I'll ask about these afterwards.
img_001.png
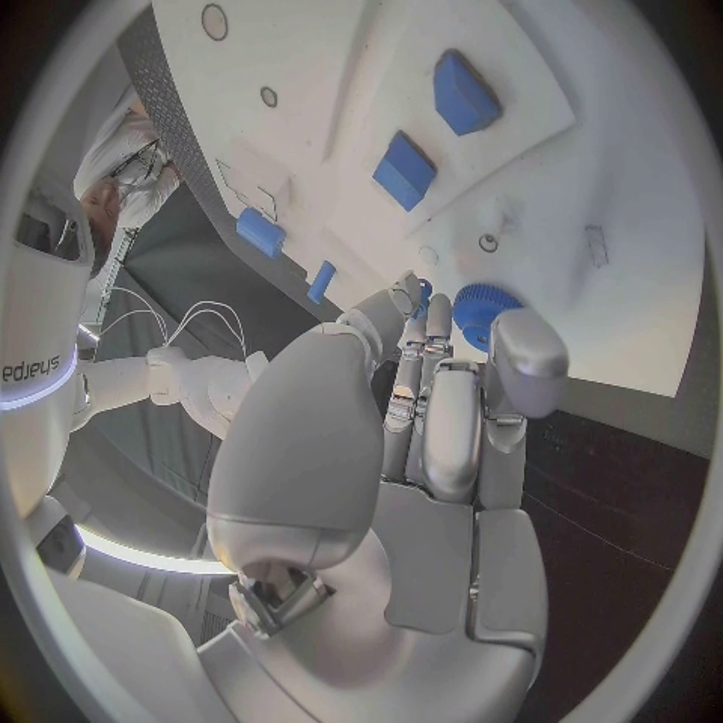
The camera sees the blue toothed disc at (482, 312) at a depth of 12 cm.
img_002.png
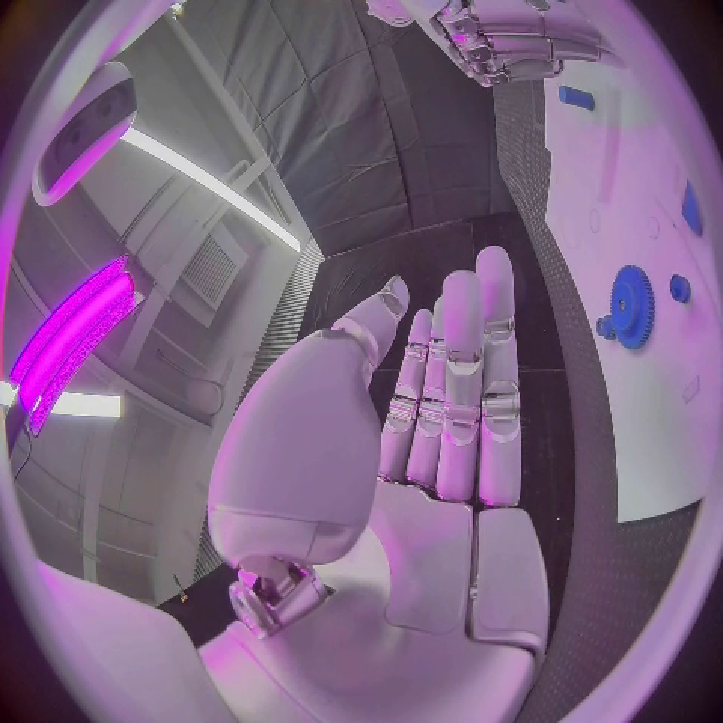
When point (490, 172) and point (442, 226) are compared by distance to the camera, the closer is point (490, 172).
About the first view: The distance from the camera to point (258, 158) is 12 cm.
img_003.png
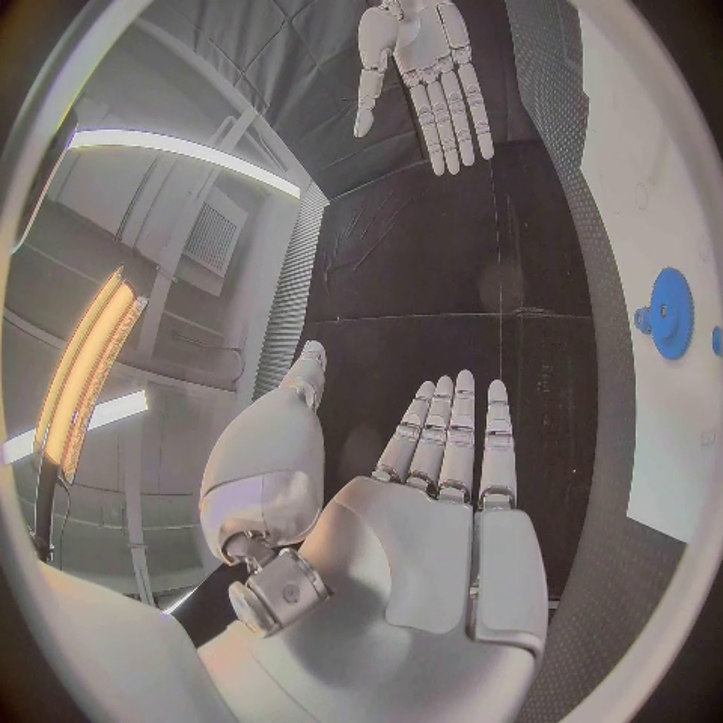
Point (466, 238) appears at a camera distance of 76 cm.
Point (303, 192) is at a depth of 167 cm.
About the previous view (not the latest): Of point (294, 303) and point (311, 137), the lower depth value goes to point (311, 137).
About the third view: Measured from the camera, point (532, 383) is 56 cm away.
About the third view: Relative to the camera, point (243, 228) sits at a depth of 166 cm.
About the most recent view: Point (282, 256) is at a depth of 178 cm.
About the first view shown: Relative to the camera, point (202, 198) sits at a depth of 28 cm.
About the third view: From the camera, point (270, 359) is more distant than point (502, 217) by 72 cm.
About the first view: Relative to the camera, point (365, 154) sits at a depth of 9 cm.
